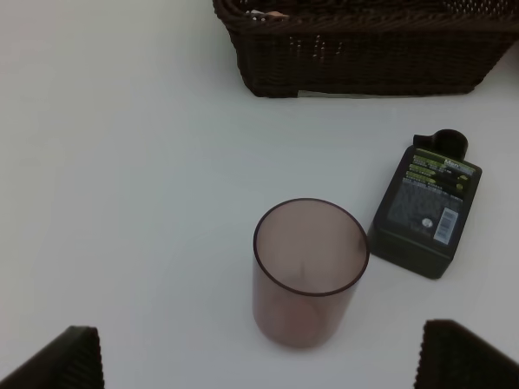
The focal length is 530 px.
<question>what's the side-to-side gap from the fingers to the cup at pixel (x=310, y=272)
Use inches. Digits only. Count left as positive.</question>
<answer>-1.7</answer>
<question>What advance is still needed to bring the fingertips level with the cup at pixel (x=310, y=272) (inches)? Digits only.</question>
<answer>8.5</answer>
